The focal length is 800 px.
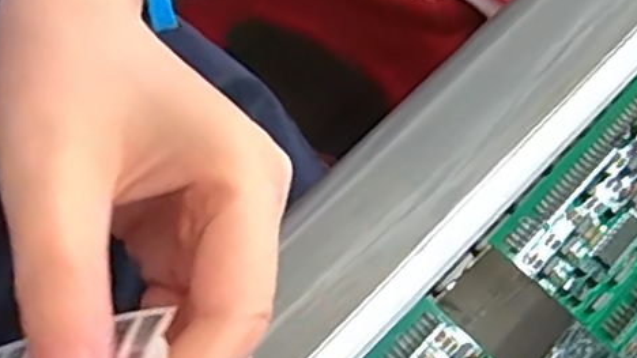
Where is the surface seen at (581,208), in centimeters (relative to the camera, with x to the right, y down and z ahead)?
(8.7, 1.0, 25.5)

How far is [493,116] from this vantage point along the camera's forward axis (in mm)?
254

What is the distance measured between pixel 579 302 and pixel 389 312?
6.0cm

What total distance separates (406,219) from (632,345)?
8.2 centimetres

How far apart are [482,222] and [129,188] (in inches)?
4.45

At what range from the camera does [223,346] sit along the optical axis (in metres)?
0.171

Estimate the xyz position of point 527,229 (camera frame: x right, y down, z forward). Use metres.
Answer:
(0.068, 0.016, 0.253)

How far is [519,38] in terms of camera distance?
0.265 metres

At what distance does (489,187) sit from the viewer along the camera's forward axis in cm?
24.6

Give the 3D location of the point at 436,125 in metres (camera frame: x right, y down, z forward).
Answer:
(0.038, -0.017, 0.254)

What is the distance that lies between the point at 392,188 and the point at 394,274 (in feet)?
0.088

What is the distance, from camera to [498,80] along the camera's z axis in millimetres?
260

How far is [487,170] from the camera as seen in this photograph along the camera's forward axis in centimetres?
24.6

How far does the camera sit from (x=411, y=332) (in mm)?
242

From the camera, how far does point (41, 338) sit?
0.531 ft

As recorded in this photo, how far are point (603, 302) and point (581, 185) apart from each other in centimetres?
4.0

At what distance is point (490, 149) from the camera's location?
0.818 ft
